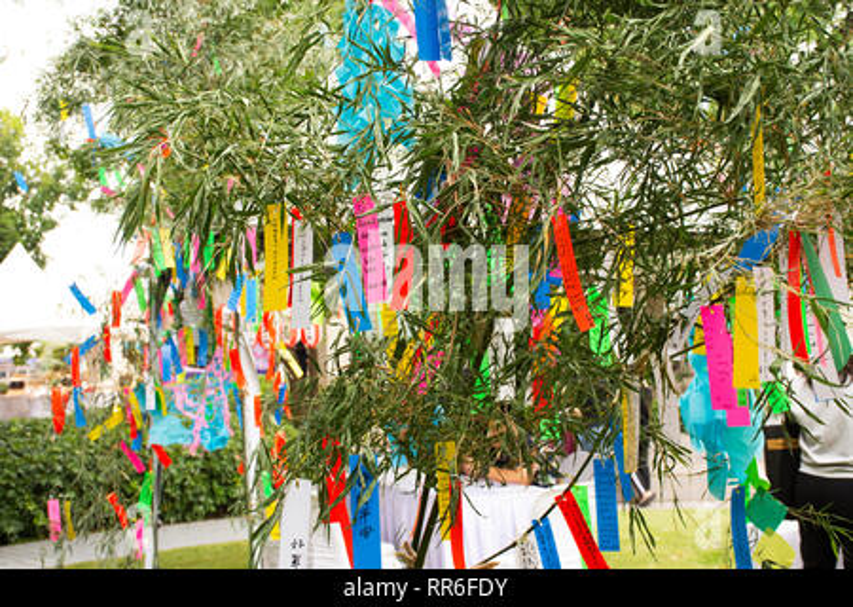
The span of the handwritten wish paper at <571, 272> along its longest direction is 0.16 m.
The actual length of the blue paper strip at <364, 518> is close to 0.17 m.
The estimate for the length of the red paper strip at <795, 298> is 0.18 m.
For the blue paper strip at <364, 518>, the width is 0.04 m.
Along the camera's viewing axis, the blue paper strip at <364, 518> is 1.84 m out.
